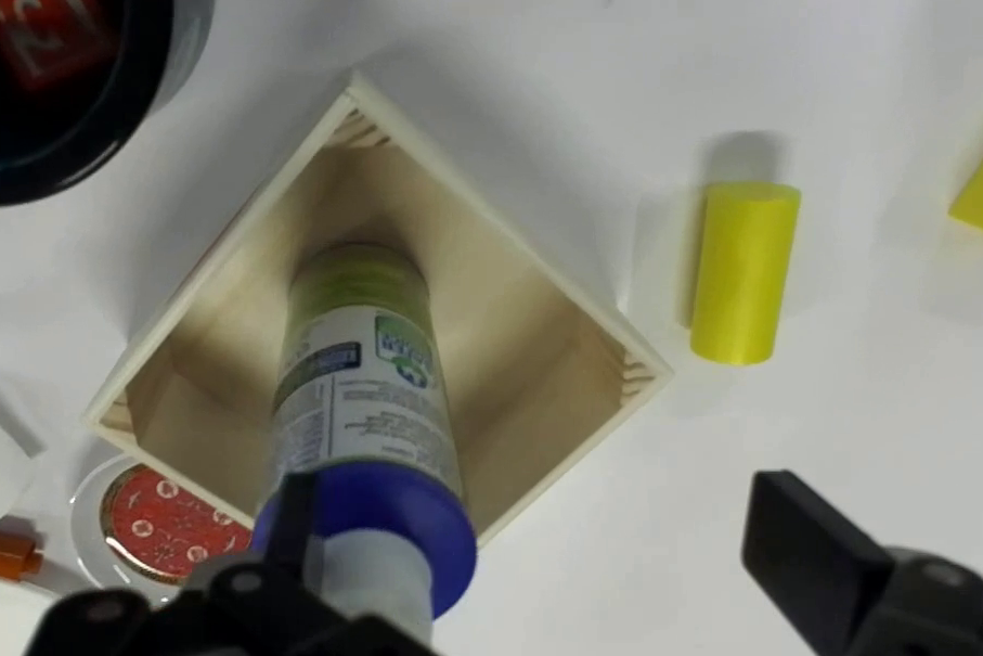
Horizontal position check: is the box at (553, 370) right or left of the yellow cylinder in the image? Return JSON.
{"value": "left"}
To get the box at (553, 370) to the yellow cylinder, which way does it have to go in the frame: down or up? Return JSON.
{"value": "up"}
